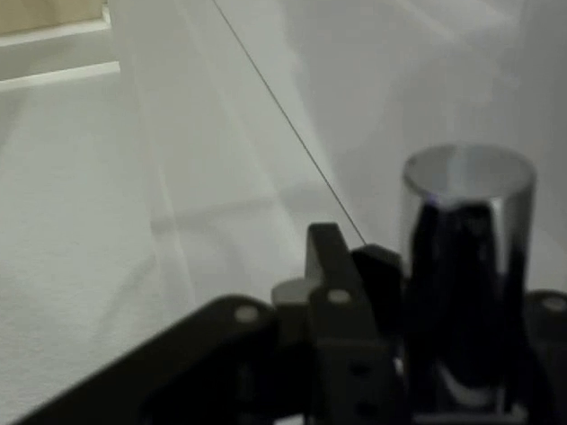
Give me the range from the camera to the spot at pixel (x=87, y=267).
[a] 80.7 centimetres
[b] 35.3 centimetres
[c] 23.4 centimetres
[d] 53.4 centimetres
d
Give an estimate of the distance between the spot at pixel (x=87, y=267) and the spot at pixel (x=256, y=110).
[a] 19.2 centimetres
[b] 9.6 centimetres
a
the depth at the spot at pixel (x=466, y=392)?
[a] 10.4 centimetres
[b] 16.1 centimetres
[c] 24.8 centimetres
a
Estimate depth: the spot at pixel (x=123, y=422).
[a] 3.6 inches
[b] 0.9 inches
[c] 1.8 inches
a
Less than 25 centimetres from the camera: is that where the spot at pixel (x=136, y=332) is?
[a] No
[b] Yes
a
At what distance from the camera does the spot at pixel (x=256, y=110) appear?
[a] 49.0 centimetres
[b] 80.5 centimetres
a
